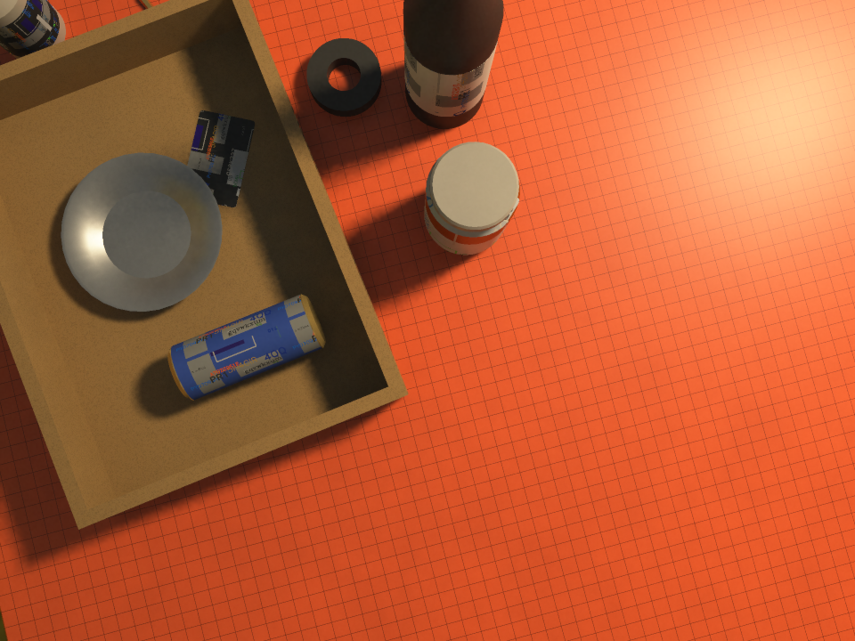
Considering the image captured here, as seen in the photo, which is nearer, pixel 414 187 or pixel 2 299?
pixel 2 299

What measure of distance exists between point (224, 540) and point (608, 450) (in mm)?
369

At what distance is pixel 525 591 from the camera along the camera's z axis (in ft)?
2.648

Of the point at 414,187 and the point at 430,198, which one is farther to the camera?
the point at 414,187

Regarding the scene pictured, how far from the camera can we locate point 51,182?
0.822 metres

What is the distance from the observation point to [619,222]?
2.727ft

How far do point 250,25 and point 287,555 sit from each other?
482 mm

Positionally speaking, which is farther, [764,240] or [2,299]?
[764,240]

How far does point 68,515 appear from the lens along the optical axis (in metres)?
0.805

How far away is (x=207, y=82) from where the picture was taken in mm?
831

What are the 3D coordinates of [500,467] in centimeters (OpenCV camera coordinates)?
(6.9, 13.9, 81.4)

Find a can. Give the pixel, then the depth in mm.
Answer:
(246,347), 762 mm

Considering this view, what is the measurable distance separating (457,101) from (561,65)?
0.487ft

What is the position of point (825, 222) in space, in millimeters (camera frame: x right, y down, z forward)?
(383, -95, 835)

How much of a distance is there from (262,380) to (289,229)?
0.145 metres

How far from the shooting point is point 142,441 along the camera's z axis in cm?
80.7

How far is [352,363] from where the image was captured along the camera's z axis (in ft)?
2.675

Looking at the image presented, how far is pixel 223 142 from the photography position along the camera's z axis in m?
0.826
